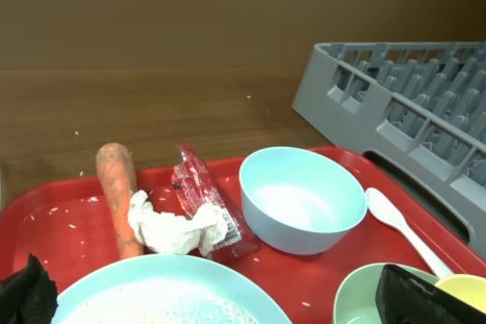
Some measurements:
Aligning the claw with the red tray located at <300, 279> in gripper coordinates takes 0.071 m to the right and 0.141 m down.
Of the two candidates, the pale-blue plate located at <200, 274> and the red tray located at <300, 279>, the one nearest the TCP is the pale-blue plate.
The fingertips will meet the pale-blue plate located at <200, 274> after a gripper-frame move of 0.011 m to the left, 0.119 m down and 0.124 m forward.
